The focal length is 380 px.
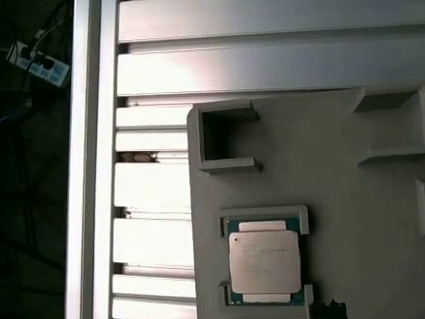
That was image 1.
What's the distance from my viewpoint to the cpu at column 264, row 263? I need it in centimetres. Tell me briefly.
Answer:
Roughly 22.7 centimeters.
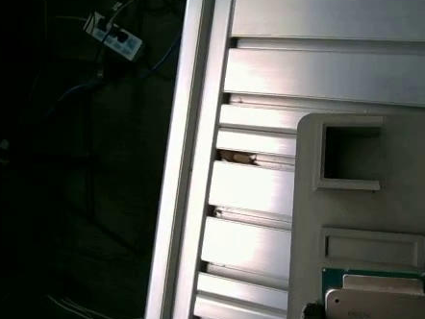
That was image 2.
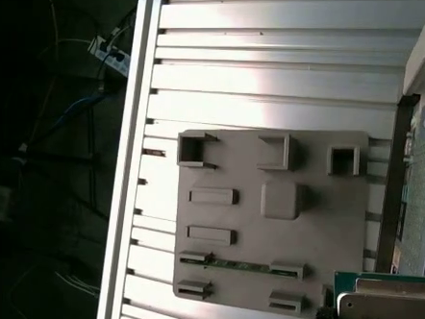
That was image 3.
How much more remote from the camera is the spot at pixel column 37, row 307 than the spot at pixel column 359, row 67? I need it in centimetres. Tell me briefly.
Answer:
Estimated 95.7 centimeters.
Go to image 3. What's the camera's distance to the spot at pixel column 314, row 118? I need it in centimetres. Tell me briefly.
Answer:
About 32.3 centimeters.
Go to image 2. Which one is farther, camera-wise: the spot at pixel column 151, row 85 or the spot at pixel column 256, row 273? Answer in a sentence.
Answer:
My answer is the spot at pixel column 151, row 85.
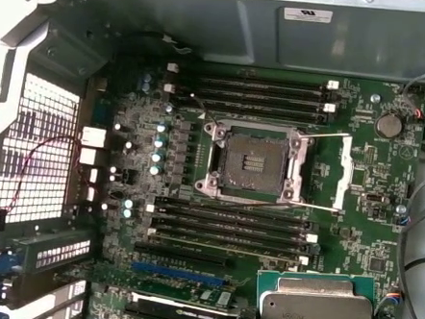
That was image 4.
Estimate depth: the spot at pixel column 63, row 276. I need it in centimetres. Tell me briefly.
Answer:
Estimated at 31.4 centimeters.
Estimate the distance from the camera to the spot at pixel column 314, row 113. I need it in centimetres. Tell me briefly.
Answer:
Around 33.8 centimeters.
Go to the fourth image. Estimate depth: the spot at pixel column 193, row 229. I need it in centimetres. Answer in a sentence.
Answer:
That's 35.1 centimeters.
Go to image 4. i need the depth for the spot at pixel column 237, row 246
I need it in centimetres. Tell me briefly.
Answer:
About 34.2 centimeters from the camera.
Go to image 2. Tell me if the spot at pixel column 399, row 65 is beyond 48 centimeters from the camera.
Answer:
no
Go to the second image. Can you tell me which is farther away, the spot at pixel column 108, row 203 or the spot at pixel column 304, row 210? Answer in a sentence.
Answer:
The spot at pixel column 108, row 203 is further.
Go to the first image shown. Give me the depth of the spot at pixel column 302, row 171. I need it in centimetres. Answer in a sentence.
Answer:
I'd estimate 23.9 centimeters.
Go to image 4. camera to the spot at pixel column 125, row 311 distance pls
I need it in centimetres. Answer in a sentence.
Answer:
The depth is 35.4 centimeters.
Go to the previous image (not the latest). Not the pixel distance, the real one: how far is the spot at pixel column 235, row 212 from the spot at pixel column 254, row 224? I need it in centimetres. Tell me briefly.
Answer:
About 1.9 centimeters apart.
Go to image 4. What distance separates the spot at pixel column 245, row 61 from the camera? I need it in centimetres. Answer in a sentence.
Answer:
It's roughly 34.8 centimeters from the lens.
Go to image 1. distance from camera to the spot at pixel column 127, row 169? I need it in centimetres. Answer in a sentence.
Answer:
Its depth is about 27.5 centimeters.
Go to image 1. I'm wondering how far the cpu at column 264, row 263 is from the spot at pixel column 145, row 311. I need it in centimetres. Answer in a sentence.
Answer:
They're about 9.4 centimeters apart.
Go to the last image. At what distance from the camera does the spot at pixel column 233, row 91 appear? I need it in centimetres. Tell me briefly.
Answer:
Close to 35.5 centimeters.
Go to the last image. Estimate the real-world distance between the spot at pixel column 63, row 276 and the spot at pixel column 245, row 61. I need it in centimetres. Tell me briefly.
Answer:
Looks like 24.5 centimeters.
